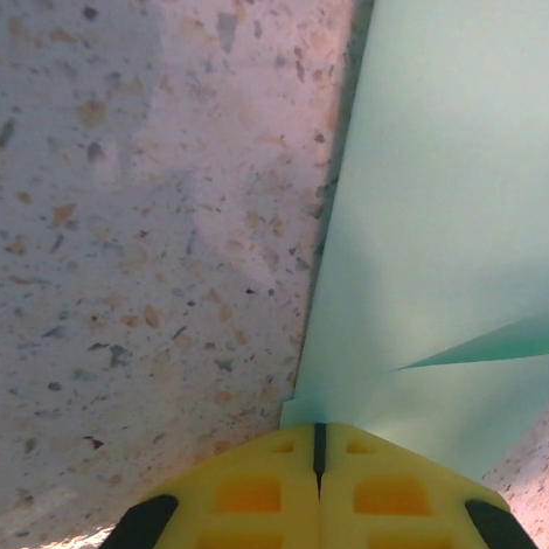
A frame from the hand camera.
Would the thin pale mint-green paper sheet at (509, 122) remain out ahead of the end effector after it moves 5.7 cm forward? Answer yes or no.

No.

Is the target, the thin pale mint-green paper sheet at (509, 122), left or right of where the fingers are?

Right.

